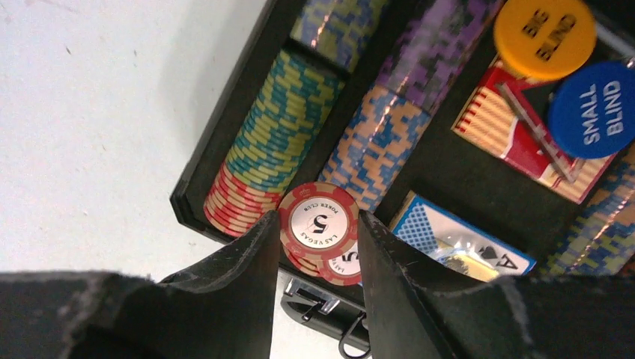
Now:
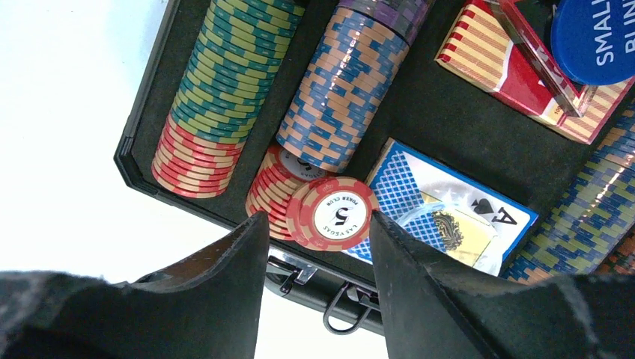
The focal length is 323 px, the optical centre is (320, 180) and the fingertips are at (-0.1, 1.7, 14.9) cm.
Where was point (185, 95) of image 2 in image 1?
[241, 151]
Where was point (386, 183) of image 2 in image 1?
[406, 230]
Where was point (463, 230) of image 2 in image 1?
[472, 273]
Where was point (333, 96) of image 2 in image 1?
[368, 159]
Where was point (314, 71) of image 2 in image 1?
[352, 136]
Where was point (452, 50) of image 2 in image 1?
[467, 123]
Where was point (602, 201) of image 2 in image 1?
[590, 252]
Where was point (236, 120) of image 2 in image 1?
[283, 173]
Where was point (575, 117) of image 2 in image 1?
[568, 181]
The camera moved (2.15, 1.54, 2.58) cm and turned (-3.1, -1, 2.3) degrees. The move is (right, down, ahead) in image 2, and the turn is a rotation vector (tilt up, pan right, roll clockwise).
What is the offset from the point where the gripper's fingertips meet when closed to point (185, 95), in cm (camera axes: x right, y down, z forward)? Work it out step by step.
Match in image 1: (241, 151)
Lens distortion: small
Without the rotation = (241, 151) rotated by (3.1, 1, -2.3) degrees = (245, 137)
Disparity in x = 245 − 185 = 60 px
Pixels from centre = 245 − 320 = -75 px
Depth = (focal length × move right − pixels from centre × move ahead) / disparity = (323 × 2.15 − (-75) × 2.58) / 60 = (694.45 − (-193.5)) / 60 = 887.95 / 60 = 14.8 cm
Right of the camera = (x − centre x) × depth / focal length = (185 − 320) × 14.8 / 323 = -6.2 cm
Down from the camera = (y − centre y) × depth / focal length = (95 − 180) × 14.8 / 323 = -3.9 cm
From the fingertips = (right, down, depth) − fingertips = (-6.2, -3.9, 14.8) − (-0.1, 1.7, 14.9) = (-6.1, -5.6, -0.1) cm
Between the fingers? no
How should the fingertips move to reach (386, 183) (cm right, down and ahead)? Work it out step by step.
Match in image 1: (406, 230)
Lens distortion: small
Without the rotation = (406, 230) rotated by (3.1, 1, -2.3) degrees = (413, 209)
Disparity in x = 413 − 386 = 27 px
Pixels from centre = 413 − 320 = 93 px
Depth = (focal length × move right − pixels from centre × move ahead) / disparity = (323 × 2.15 − 93 × 2.58) / 27 = (694.45 − 239.94) / 27 = 454.51 / 27 = 16.8 cm
Right of the camera = (x − centre x) × depth / focal length = (386 − 320) × 16.8 / 323 = 3.4 cm
Down from the camera = (y − centre y) × depth / focal length = (183 − 180) × 16.8 / 323 = 0.2 cm
From the fingertips = (right, down, depth) − fingertips = (3.4, 0.2, 16.8) − (-0.1, 1.7, 14.9) = (3.5, -1.5, 1.9) cm
Between the fingers? no
